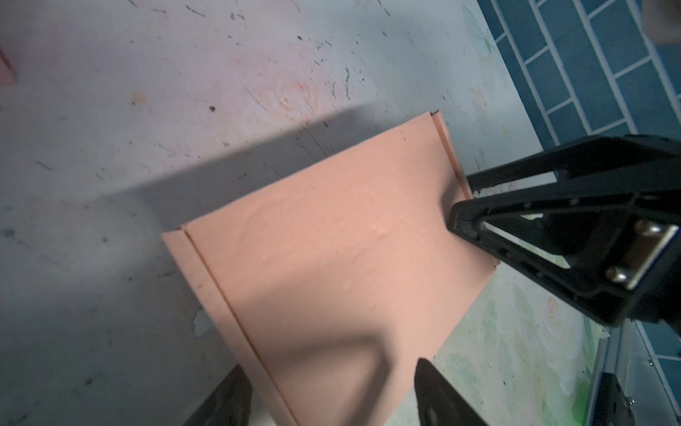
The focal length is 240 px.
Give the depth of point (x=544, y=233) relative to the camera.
143 mm

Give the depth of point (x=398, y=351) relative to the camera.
108 mm

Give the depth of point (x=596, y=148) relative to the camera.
126 mm

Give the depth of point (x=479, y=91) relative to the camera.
329 mm

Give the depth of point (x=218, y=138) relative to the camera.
134 mm

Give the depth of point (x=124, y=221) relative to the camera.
106 mm

